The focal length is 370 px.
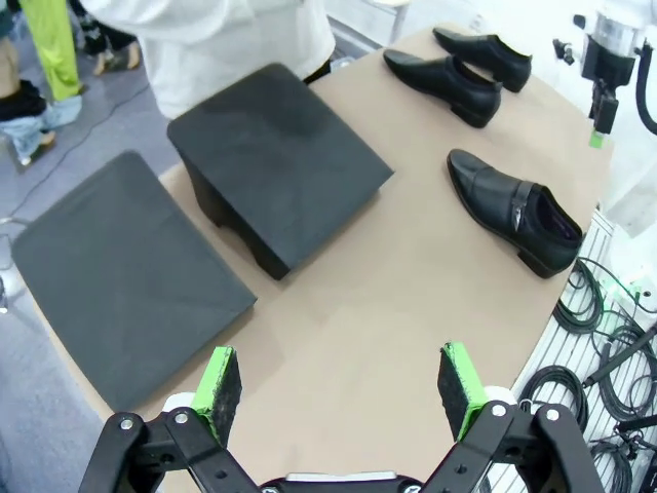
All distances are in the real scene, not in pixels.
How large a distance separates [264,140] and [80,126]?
1.95 m

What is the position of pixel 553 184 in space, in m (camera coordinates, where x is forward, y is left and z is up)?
(0.637, -0.450, 0.132)

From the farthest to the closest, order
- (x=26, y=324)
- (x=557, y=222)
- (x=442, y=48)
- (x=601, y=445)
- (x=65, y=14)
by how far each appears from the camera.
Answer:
(x=65, y=14)
(x=26, y=324)
(x=442, y=48)
(x=601, y=445)
(x=557, y=222)

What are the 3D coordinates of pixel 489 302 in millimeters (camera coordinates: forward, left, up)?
(507, -236, -76)

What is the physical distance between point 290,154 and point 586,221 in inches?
22.80

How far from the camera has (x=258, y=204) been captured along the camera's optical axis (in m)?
0.45

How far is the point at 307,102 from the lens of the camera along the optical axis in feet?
1.67

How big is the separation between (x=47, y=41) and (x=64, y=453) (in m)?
2.09

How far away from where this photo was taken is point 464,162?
57.8 cm

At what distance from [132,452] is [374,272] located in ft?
1.47

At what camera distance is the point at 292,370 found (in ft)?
1.44

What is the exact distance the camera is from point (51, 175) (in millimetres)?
1580

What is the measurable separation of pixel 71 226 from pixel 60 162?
177.7cm

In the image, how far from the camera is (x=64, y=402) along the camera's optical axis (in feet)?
3.63

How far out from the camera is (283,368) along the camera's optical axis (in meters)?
0.44

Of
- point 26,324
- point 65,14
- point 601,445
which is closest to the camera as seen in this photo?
point 601,445

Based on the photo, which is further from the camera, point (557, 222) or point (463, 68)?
point (463, 68)

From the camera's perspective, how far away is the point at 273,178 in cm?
46.2

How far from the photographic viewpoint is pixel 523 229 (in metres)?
0.50

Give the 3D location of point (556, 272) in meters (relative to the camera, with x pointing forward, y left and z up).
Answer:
(0.505, -0.359, -0.034)

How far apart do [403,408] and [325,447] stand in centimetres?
10.8

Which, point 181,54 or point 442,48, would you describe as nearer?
point 181,54

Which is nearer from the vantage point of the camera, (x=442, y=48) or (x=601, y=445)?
(x=601, y=445)
